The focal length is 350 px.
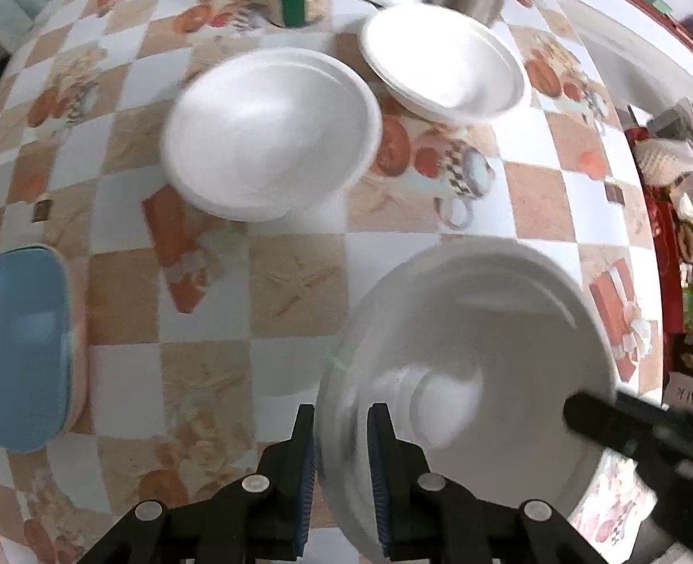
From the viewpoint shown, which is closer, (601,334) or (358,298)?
(601,334)

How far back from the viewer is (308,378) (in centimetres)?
21.1

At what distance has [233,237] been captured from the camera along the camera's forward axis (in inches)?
8.72

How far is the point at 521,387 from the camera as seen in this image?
14.4 cm

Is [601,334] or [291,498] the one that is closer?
[291,498]

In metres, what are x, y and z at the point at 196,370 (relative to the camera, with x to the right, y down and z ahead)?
(-0.096, 0.054, 0.205)

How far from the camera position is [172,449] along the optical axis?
0.194m

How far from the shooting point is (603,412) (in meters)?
0.107

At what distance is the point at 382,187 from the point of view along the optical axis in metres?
0.236

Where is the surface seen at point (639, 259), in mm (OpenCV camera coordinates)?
(271, -32, 243)

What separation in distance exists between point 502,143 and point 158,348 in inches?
11.75

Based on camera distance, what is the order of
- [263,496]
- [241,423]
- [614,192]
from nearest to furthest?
1. [263,496]
2. [241,423]
3. [614,192]

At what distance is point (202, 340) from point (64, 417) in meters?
0.109

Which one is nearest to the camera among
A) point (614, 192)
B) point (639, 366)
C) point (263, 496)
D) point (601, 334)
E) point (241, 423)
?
point (263, 496)

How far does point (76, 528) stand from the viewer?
0.557 ft

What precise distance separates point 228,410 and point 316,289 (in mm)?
96

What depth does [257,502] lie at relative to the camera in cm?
6.6

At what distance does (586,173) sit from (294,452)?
0.320 metres

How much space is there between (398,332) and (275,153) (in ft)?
0.538

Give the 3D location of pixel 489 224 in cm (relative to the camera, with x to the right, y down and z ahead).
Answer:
(10.2, -4.4, 23.8)

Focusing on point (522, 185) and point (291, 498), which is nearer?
point (291, 498)

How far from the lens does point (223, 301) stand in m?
0.214

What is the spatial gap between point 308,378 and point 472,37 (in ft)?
0.986
